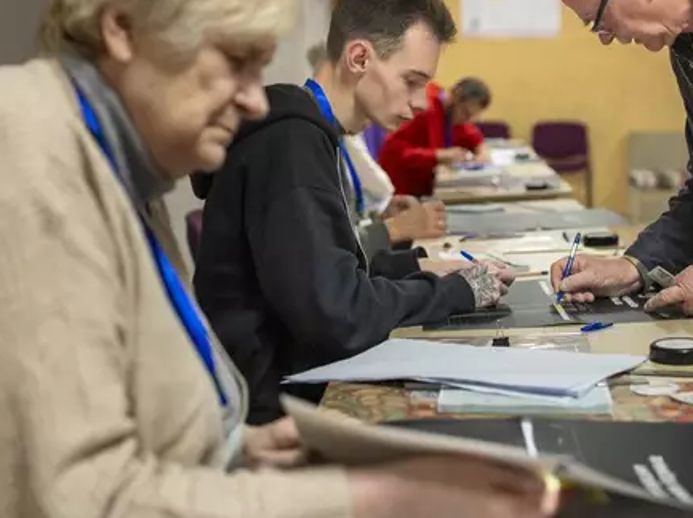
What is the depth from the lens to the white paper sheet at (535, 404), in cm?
134.1
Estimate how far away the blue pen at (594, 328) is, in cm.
179.0
